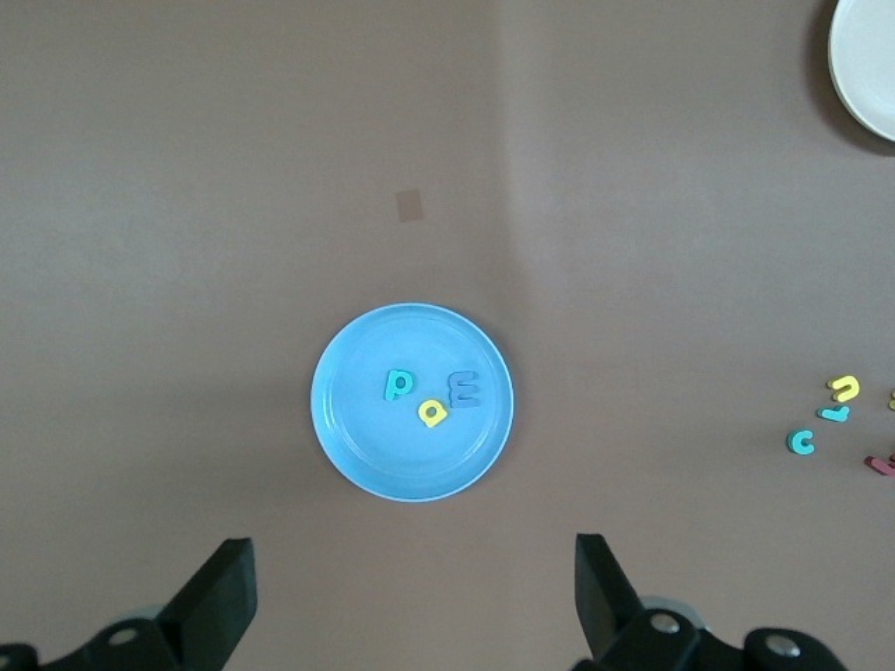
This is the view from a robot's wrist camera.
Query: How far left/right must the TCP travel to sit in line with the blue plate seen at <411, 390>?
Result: 1.2 in to the left
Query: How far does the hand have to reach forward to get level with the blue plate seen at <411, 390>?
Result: 15.0 in
